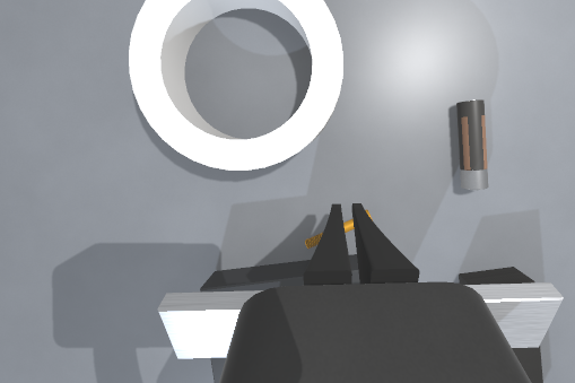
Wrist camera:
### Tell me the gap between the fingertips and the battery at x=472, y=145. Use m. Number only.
0.080

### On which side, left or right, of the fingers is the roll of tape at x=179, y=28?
left

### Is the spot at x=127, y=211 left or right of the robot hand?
left

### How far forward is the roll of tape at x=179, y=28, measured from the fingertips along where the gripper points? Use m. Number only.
0.050

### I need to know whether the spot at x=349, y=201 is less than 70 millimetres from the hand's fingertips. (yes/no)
yes

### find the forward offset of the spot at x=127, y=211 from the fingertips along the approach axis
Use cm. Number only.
2.8

